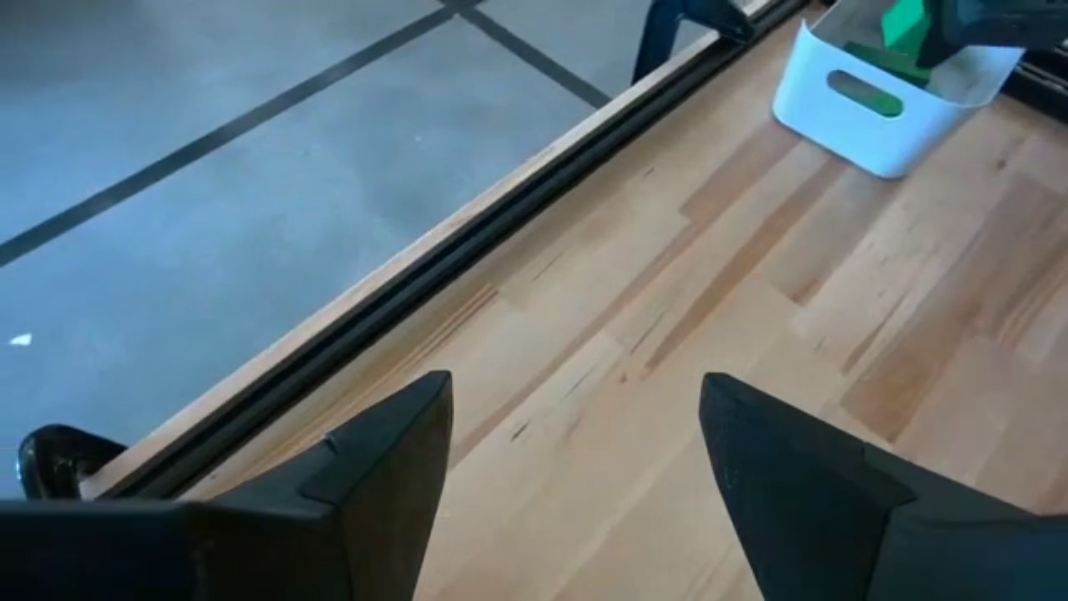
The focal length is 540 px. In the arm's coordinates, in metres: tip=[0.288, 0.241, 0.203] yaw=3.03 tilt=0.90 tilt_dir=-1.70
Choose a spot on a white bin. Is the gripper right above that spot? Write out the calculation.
White bin: at (885, 142)
Going straight down, the gripper lands at: (553, 550)
Error right in the picture ≈ 0.259 m
Error up in the picture ≈ 0.282 m
Picture right, in the arm's axes = (cos(yaw), sin(yaw)) = (cos(3.03), sin(3.03)) = (-0.994, 0.111)
Picture up, in the arm's axes = (-sin(yaw), cos(yaw)) = (-0.111, -0.994)
Move = error right · picture right + error up · picture up = 0.259 · (-0.994, 0.111) + 0.282 · (-0.111, -0.994) = (-0.289, -0.252) m
Target = tip + move = (0.288, 0.241) + (-0.289, -0.252) = (-0.001, -0.011) m
Length of the move = √((-0.289)² + (-0.252)²) = 0.383 m
Lined up (within 0.02 m)? 0.383 ≥ 0.02, so no
